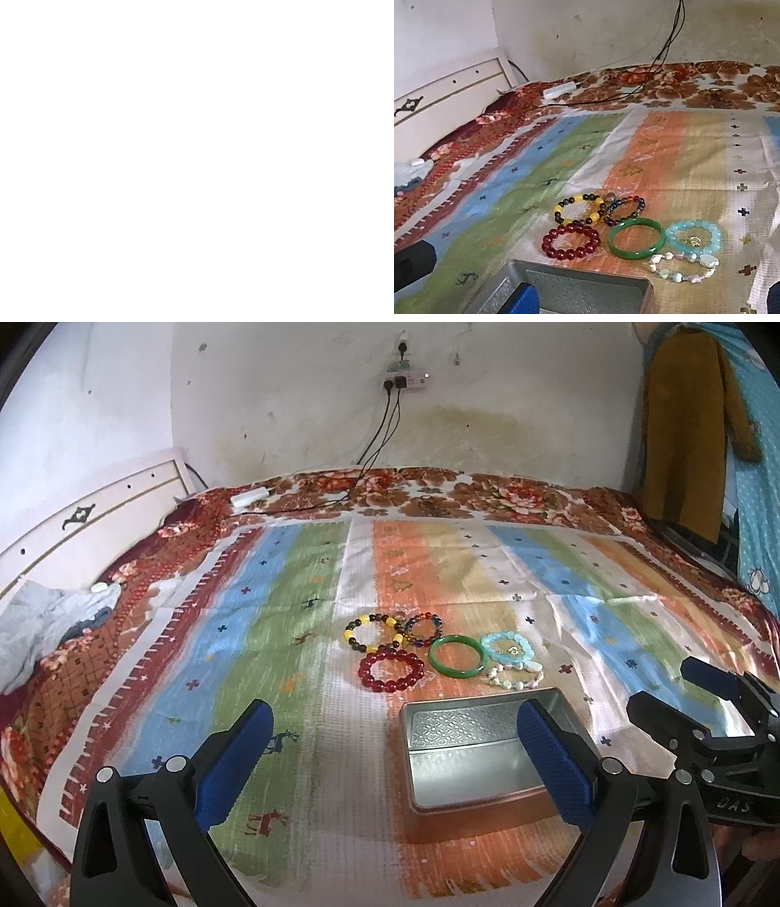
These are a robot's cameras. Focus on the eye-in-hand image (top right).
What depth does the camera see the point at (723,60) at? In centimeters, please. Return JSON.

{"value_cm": 100.1}

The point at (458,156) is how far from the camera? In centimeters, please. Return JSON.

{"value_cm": 82.2}

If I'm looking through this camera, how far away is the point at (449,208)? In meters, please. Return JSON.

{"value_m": 0.546}

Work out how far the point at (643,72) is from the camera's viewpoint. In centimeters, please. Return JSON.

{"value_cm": 112.2}

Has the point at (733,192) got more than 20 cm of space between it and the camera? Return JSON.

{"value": true}

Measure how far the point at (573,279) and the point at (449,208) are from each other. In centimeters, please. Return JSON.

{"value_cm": 42.4}

